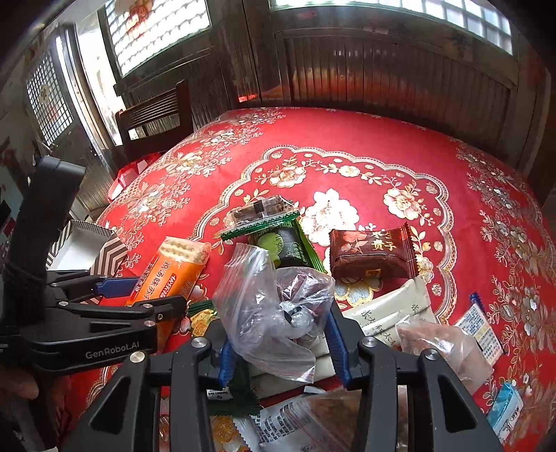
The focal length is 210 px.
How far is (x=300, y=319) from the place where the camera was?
9.2cm

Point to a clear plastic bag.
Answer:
(271, 306)

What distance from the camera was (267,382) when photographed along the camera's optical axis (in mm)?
123

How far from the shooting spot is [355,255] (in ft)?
0.522

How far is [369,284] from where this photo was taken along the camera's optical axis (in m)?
0.166

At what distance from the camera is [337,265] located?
0.163 m

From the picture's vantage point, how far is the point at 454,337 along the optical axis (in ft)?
0.278

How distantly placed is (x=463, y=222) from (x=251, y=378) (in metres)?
0.271

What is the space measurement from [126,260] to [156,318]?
5.83 inches

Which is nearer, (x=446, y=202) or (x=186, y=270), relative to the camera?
(x=186, y=270)

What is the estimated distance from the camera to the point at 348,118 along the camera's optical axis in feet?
1.243

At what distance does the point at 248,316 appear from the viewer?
0.094m

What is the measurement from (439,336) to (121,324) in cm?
18.1

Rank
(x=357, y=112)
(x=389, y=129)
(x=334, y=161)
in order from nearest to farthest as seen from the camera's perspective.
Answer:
1. (x=334, y=161)
2. (x=389, y=129)
3. (x=357, y=112)

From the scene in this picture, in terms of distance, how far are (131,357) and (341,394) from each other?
0.099 metres

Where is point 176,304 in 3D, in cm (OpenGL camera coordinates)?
(-8.5, -4.7, -15.7)

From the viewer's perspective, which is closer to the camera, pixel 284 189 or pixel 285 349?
pixel 285 349

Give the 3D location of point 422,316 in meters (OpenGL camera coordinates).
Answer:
(0.107, -0.051, -0.128)
